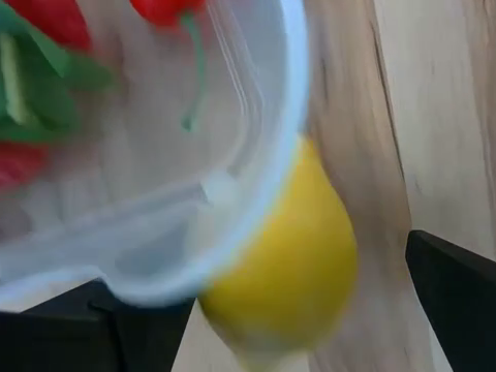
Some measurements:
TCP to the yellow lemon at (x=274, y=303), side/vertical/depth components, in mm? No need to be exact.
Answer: 12 millimeters left, 2 millimeters down and 25 millimeters back, gripper frame.
